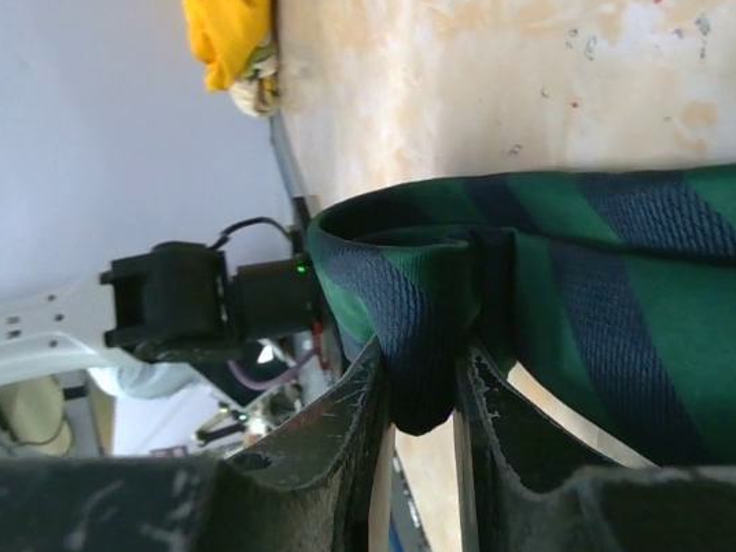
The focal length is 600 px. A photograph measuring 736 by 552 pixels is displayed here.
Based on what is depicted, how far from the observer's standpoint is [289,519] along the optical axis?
4.6cm

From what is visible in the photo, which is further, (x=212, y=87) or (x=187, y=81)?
(x=187, y=81)

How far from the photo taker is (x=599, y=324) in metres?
0.103

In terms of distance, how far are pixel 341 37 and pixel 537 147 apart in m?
0.212

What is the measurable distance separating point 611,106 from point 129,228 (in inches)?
30.16

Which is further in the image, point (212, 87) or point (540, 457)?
point (212, 87)

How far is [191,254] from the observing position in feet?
1.542

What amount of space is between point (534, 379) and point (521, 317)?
16 mm

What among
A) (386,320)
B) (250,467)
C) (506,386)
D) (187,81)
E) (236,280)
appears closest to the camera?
(250,467)

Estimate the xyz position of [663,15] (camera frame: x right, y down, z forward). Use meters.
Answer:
(0.046, -0.041, 0.087)

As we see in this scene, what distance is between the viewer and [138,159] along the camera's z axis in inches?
28.77

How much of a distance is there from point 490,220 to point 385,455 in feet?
0.205

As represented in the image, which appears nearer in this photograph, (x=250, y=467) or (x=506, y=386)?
(x=250, y=467)

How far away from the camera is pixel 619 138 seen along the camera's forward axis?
10.2 centimetres

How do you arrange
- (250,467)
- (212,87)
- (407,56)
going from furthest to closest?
(212,87)
(407,56)
(250,467)

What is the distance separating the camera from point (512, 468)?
0.069 m

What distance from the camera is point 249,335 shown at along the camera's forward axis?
18.84 inches

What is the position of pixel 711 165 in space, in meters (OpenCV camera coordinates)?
(0.051, -0.016, 0.081)

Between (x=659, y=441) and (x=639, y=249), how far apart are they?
0.032 metres

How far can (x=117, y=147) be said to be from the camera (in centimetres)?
71.5

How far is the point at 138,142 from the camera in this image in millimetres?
717

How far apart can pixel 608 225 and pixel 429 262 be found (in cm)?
3.6

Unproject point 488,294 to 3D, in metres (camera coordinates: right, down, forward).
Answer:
(0.027, 0.004, 0.133)
